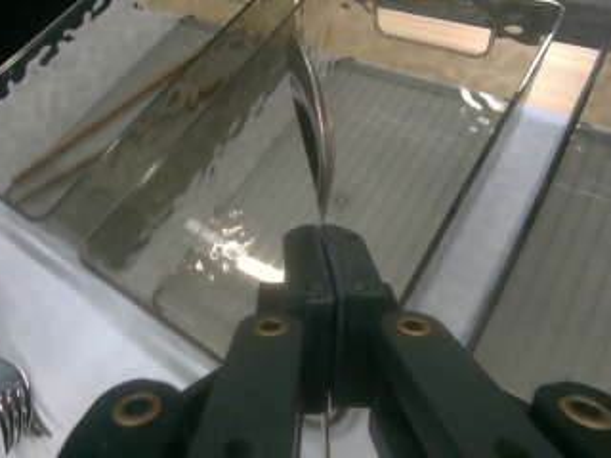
<question>Of the shiny metal utensil seen at 310,115 and point 125,113, is the latter farther from the camera?
A. No
B. Yes</question>
<answer>B.</answer>
<question>Which sits closer to the camera, point 316,23 or point 478,306, in this frame?
A. point 478,306
B. point 316,23</question>
<answer>A.</answer>
<question>Determine whether point 218,149 or point 522,308 is closer to the camera.
A. point 522,308
B. point 218,149</question>
<answer>A.</answer>
<question>How far from the camera would you say point 371,119 is?
A. 319 mm
B. 522 mm</question>
<answer>A.</answer>
<question>Find the distance between point 487,348 and the camera.
A. 226 mm
B. 129 mm</question>
<answer>A.</answer>
